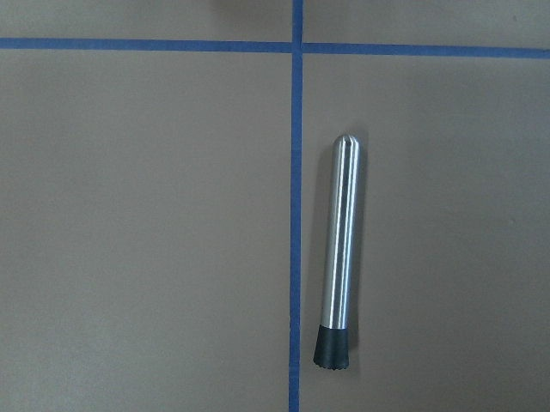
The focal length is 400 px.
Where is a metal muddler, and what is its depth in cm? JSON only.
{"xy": [331, 349], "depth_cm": 35.6}
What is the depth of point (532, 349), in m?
0.382
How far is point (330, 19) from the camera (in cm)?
37.0
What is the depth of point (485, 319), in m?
0.380
